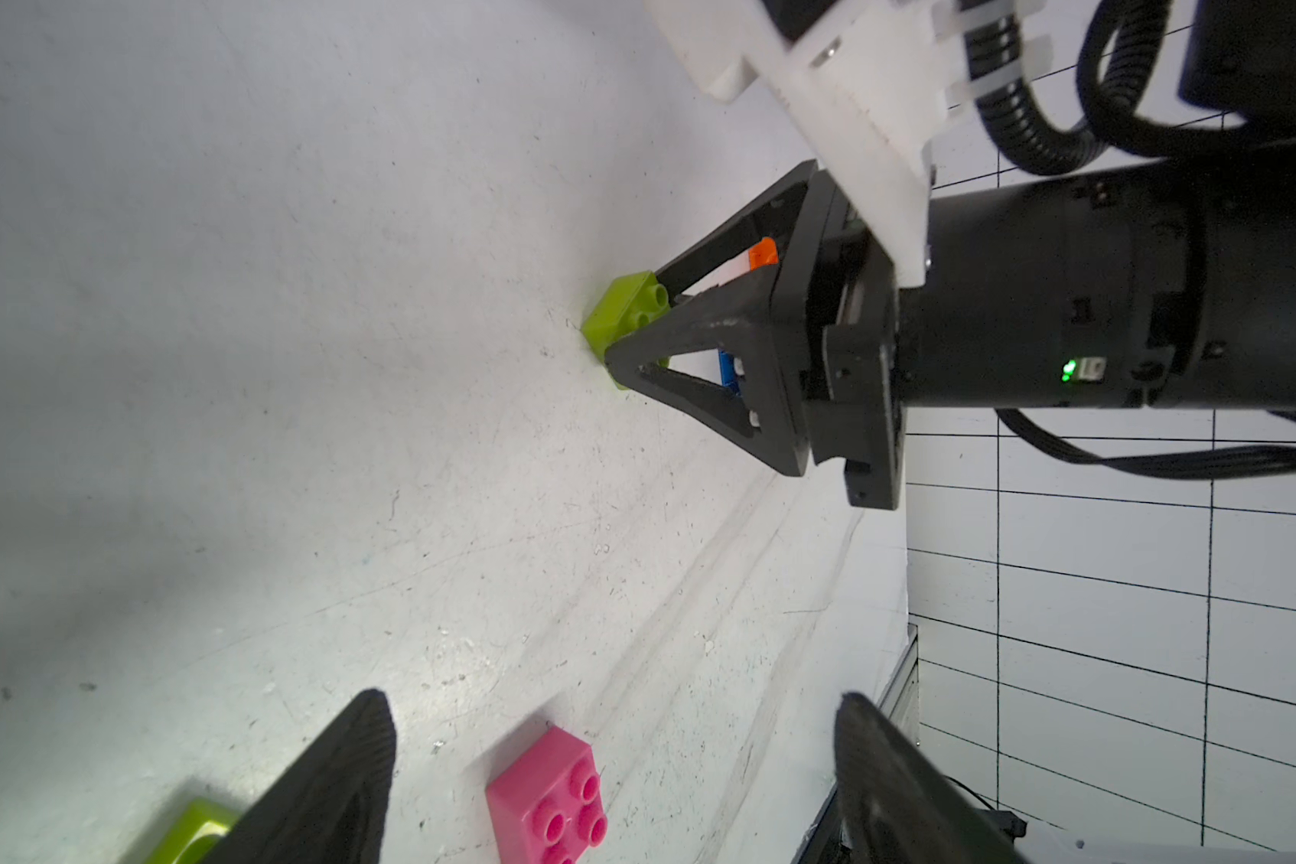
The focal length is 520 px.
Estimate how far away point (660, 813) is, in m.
0.242
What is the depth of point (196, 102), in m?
0.109
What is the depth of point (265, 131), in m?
0.119
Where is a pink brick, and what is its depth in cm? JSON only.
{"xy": [546, 803], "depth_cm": 16.3}
